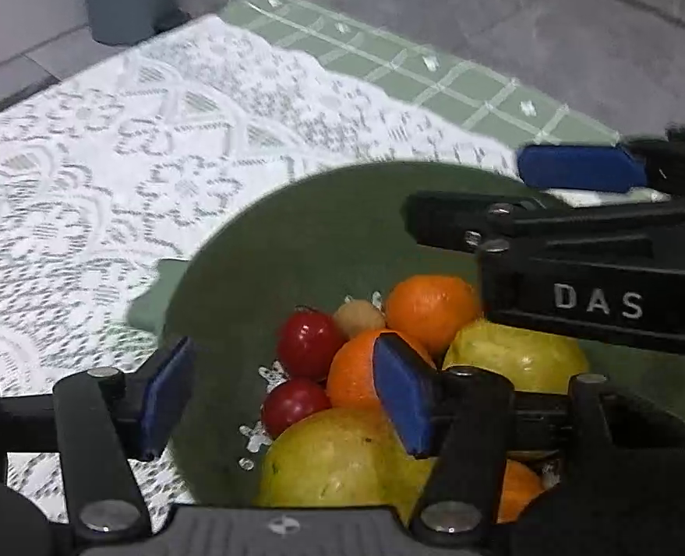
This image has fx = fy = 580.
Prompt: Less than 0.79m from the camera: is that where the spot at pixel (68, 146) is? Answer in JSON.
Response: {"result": true}

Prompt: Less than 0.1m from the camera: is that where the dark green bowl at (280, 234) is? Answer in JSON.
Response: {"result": false}

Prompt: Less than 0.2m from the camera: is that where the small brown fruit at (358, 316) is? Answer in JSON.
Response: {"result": false}

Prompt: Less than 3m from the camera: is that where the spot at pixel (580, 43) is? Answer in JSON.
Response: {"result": true}

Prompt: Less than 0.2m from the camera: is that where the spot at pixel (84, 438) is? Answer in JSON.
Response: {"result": true}

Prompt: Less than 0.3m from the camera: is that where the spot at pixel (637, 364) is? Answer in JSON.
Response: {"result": true}

